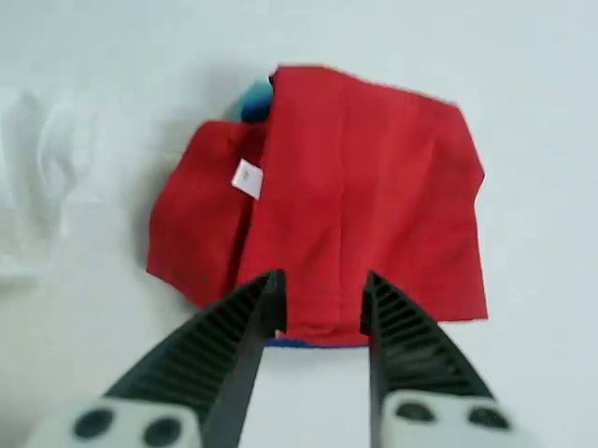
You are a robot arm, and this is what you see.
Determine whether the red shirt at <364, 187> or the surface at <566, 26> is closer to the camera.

The red shirt at <364, 187>.

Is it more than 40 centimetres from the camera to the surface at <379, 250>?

No.

